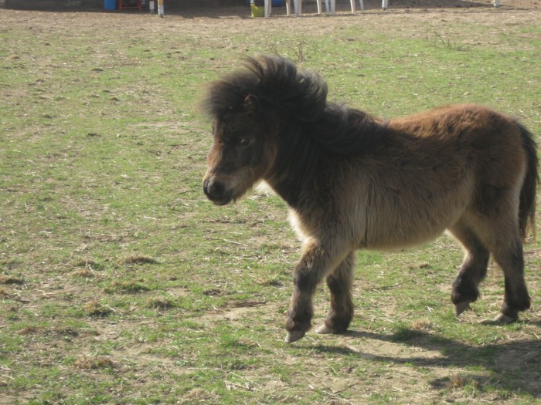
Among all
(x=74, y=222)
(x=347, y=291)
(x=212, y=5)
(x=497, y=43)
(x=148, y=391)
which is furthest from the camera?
(x=212, y=5)

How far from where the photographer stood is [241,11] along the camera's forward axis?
24.0m

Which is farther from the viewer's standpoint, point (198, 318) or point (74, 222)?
point (74, 222)

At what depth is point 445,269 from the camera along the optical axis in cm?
705

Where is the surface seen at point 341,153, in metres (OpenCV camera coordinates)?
(0.55, -0.38, 5.75)

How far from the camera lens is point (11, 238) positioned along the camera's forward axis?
304 inches

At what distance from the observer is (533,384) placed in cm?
486

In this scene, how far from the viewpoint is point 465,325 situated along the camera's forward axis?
19.4 feet

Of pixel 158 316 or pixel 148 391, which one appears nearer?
pixel 148 391

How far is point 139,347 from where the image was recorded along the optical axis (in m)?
5.52

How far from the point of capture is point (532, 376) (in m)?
4.96

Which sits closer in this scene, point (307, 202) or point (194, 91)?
point (307, 202)

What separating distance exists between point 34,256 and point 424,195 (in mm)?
3848

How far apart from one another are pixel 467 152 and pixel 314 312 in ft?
5.66

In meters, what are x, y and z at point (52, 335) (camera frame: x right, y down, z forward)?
(-1.64, 1.00, 5.65)

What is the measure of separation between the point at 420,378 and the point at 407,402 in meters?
0.35

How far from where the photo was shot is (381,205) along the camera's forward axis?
226 inches

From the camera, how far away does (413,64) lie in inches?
611

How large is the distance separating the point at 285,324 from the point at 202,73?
10764 millimetres

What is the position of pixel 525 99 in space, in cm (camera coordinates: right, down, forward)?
(429, -173, 1263)

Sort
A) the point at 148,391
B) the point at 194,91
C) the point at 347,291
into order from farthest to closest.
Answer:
1. the point at 194,91
2. the point at 347,291
3. the point at 148,391

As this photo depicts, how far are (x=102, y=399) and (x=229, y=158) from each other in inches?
76.6

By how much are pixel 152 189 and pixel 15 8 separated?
667 inches
